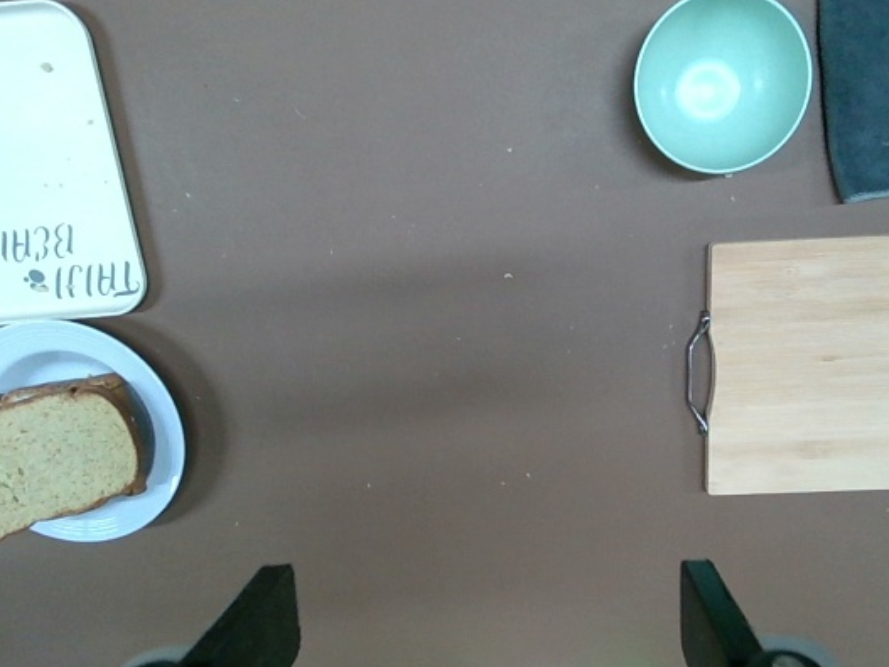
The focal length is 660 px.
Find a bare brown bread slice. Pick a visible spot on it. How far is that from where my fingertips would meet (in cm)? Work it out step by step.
Where the fingertips would meet: pixel (490, 573), depth ≈ 16.4 cm
Bare brown bread slice: pixel (66, 455), depth ≈ 56.7 cm
Ahead = object depth - fingertip depth = 56.7 - 16.4 = 40.3 cm
Right of the fingertips ≈ -39.8 cm
Down from the fingertips ≈ 4.5 cm
Distance = sqrt(ahead^2 + right^2 + down^2) = sqrt(40.3^2 + (-39.8)^2 + 4.5^2) = 56.8 cm
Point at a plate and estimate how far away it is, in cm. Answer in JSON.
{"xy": [32, 353], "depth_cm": 59.0}
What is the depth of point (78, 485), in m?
0.573
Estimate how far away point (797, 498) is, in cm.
62.4
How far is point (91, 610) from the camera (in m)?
0.686
